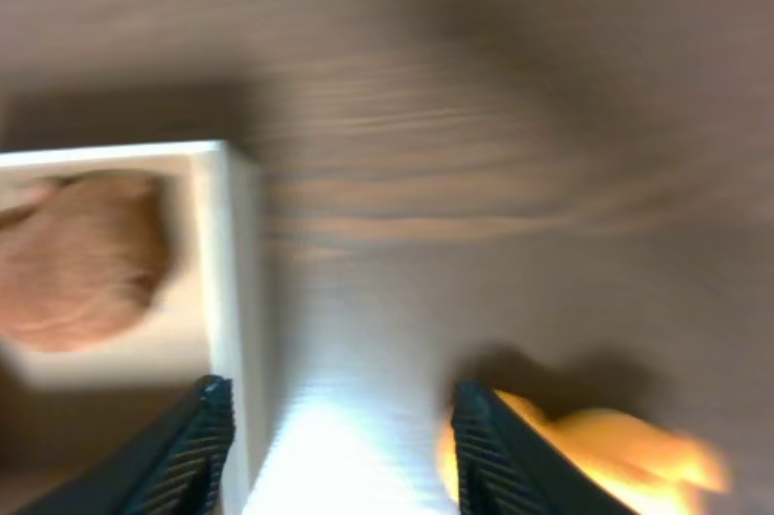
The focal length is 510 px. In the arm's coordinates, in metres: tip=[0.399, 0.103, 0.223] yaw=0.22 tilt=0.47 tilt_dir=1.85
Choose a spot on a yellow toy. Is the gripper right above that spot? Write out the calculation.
Yellow toy: pixel (652, 467)
Where the gripper would land: (352, 301)
Gap right in the image: about 0.158 m
Gap up in the image: about -0.080 m
Image right, in the arm's axes = (cos(yaw), sin(yaw)) = (cos(0.22), sin(0.22)) = (0.976, 0.218)
Image up, in the arm's axes = (-sin(yaw), cos(yaw)) = (-0.218, 0.976)
Move = gap right * image right + gap up * image up = 0.158 * (0.976, 0.218) + (-0.080) * (-0.218, 0.976) = (0.172, -0.044) m
New position = tip + move = (0.399, 0.103) + (0.172, -0.044) = (0.571, 0.059) m
Length of the move = sqrt(0.172^2 + (-0.044)^2) = 0.178 m
Lined up (within 0.02 m)? 0.178 >= 0.02, so no
